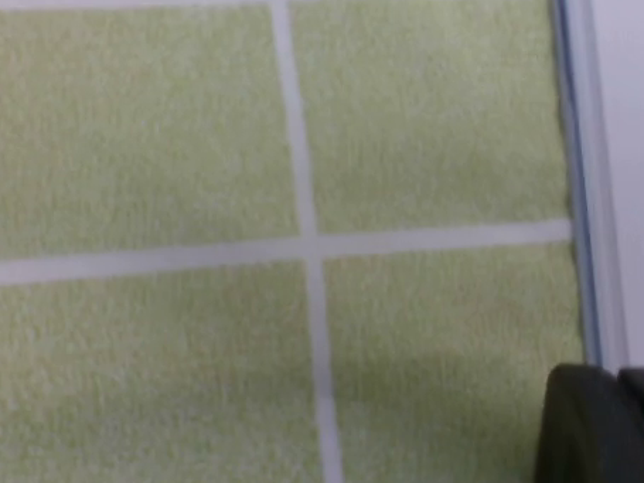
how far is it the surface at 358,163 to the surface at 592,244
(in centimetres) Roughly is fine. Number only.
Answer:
5
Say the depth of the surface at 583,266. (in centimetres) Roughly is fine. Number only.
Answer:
16
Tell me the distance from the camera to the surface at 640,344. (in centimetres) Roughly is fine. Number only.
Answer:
16
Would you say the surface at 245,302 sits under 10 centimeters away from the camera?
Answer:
no
